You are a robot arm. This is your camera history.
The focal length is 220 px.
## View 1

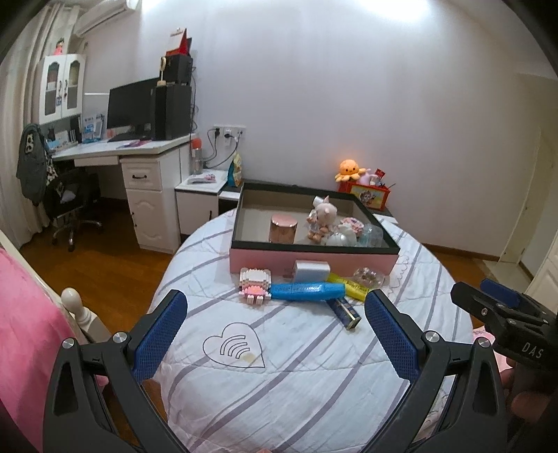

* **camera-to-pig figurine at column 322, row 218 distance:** 14.4 in.
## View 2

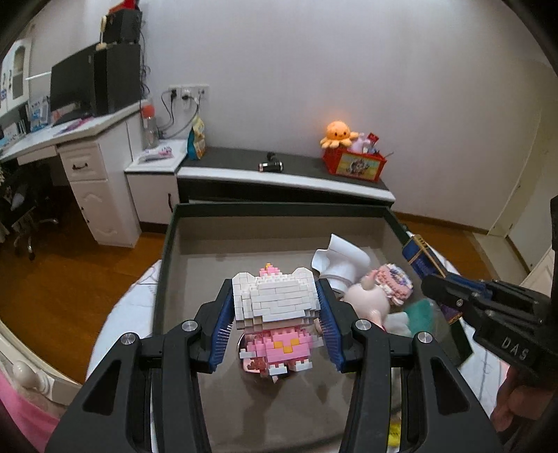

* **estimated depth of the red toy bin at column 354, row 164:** 42.9 in.
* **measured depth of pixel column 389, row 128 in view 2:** 44.7 in.
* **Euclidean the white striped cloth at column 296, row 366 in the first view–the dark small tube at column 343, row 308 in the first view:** 3.9 in.
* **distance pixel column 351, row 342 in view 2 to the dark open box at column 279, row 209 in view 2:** 7.4 in.
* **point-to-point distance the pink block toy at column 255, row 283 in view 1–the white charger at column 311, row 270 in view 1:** 3.1 in.
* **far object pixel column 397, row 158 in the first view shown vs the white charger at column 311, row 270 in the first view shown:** Pixel column 397, row 158 in the first view shown.
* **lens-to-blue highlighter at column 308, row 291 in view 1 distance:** 10.7 in.
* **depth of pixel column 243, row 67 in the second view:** 35.4 in.
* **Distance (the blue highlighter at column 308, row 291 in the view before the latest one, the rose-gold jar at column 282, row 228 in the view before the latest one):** 4.5 in.
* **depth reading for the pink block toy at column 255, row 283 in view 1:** 10.9 in.
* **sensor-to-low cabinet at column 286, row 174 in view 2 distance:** 41.1 in.
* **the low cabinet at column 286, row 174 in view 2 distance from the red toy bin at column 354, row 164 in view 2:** 15.5 in.
